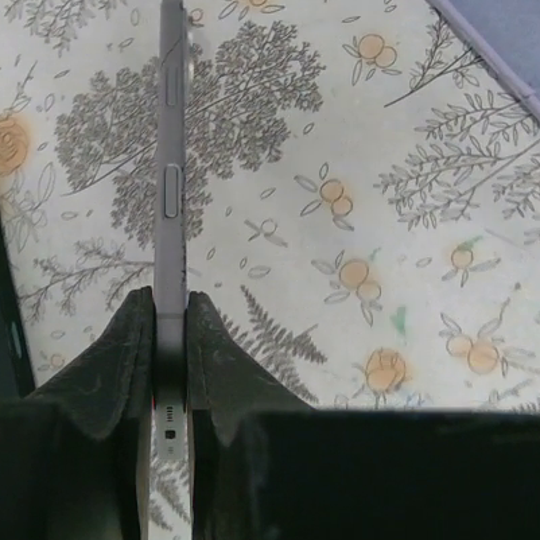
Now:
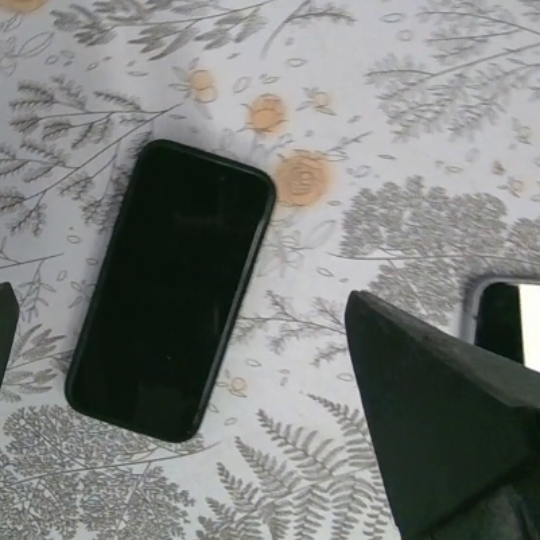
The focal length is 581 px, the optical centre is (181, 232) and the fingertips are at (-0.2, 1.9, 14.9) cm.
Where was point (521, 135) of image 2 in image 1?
out of view
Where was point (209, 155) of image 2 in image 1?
out of view
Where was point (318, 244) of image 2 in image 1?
[50, 192]
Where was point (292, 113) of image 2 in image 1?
out of view
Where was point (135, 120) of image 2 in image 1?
out of view
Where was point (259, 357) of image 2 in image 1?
[59, 326]
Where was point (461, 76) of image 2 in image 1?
out of view
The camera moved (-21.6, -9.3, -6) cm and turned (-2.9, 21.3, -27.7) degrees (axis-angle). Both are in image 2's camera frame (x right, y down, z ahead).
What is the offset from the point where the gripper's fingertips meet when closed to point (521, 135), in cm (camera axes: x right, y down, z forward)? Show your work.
Match in image 1: out of view, so can't triangulate
Depth ≈ 30.5 cm
Right of the camera ≈ 18.1 cm
Down from the camera ≈ -5.2 cm
From the fingertips = (right, down, depth) - fingertips = (18.1, -5.2, 30.5) - (-0.2, 1.9, 14.9) = (18.3, -7.1, 15.6) cm
If I closed now, would that point be between the fingertips? no
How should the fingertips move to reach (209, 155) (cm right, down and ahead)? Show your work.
Match in image 1: out of view, so can't triangulate
Depth ≈ 29.5 cm
Right of the camera = (x - centre x) * depth / focal length = (209 - 181) * 29.5 / 581 = 1.4 cm
Down from the camera = (y - centre y) * depth / focal length = (155 - 232) * 29.5 / 581 = -3.9 cm
From the fingertips = (right, down, depth) - fingertips = (1.4, -3.9, 29.5) - (-0.2, 1.9, 14.9) = (1.6, -5.8, 14.6) cm
If I closed now, would that point be between the fingertips? no
